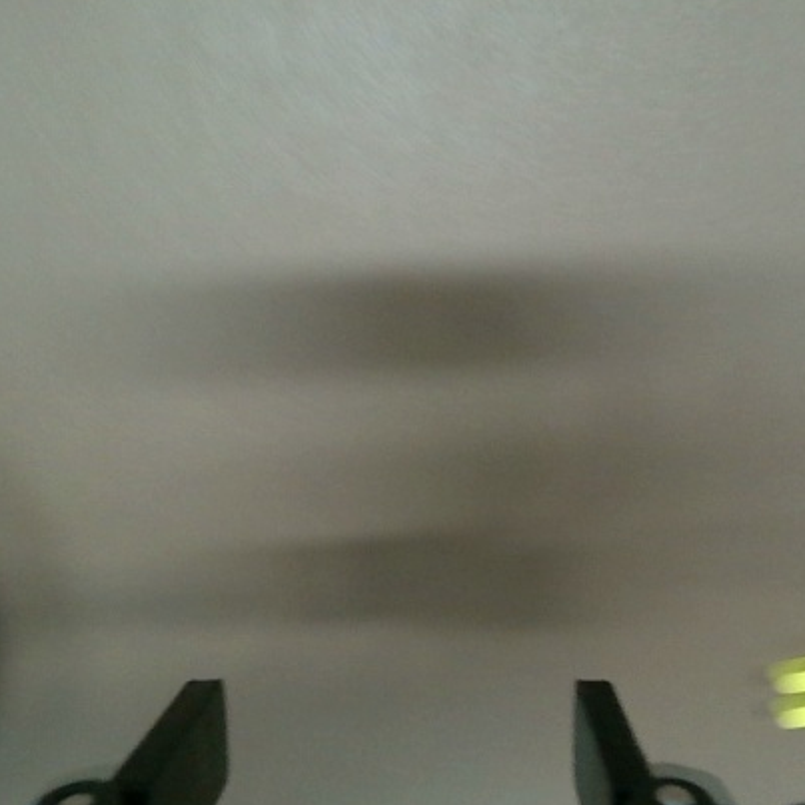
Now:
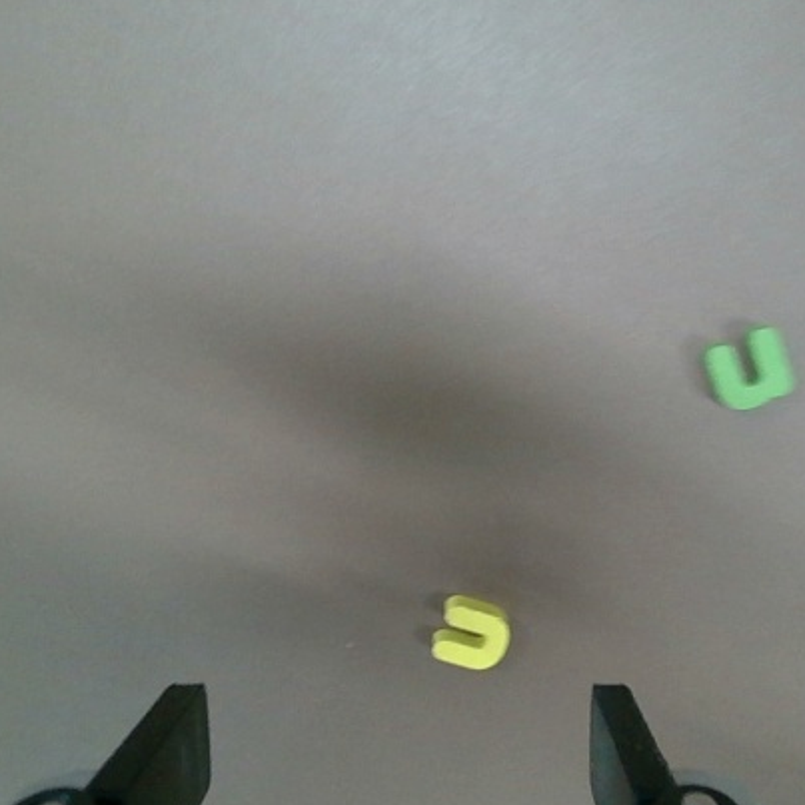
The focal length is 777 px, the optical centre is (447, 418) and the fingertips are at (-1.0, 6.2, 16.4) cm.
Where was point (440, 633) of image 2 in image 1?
[777, 703]
